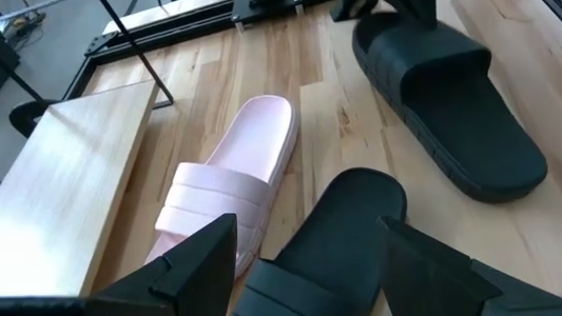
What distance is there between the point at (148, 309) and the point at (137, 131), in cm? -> Around 42.7 centimetres
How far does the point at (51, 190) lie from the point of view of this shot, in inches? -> Around 16.2 inches
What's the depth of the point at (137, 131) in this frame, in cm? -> Around 44.1 centimetres
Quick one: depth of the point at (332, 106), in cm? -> Around 43.0 centimetres
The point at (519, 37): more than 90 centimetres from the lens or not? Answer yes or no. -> No
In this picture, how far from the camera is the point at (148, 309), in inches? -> Around 2.0 inches
